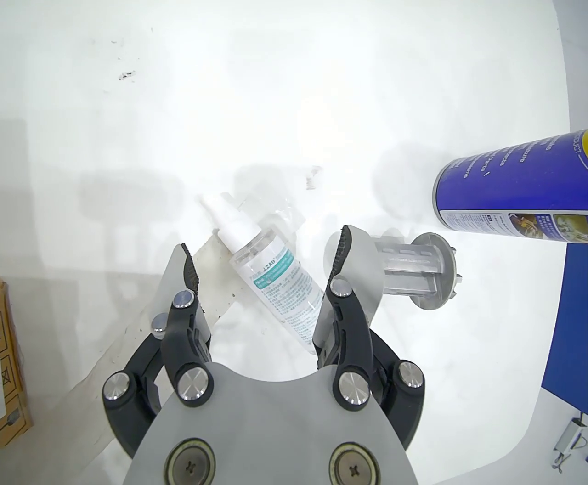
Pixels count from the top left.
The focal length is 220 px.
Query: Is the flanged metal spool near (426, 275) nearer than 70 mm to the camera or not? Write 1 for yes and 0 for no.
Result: 0
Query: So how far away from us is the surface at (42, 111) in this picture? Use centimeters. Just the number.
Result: 15.1
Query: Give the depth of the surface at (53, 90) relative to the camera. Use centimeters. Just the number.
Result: 15.0
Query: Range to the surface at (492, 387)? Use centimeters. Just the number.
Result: 22.3
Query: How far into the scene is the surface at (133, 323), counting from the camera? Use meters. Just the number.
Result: 0.176
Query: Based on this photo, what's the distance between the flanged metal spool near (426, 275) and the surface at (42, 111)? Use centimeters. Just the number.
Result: 30.7
